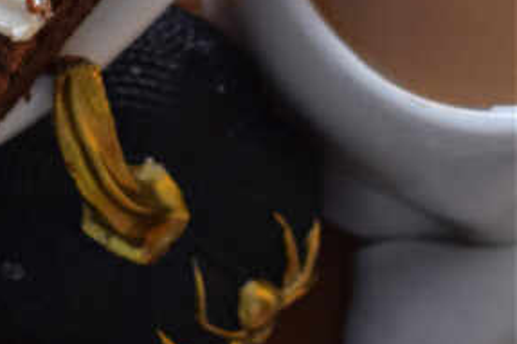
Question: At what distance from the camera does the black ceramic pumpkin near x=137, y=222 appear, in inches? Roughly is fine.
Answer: 20

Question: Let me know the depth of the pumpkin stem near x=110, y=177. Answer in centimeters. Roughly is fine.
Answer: 49

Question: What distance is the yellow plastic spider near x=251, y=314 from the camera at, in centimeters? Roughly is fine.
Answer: 53

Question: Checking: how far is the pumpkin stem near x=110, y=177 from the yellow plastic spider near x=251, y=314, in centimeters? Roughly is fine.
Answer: 6

